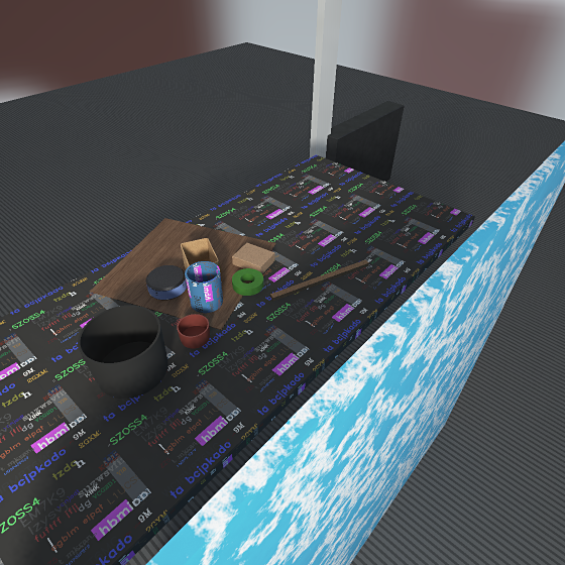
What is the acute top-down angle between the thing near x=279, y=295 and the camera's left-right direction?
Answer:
28°
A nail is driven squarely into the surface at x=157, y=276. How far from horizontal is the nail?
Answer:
90°
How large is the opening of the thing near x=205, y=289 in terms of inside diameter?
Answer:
63 mm
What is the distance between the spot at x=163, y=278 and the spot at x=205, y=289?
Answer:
127 mm
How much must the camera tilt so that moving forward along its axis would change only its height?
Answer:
48°
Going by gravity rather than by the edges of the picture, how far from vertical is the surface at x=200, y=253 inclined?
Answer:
0°
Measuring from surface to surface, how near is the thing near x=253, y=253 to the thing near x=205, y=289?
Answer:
97 mm
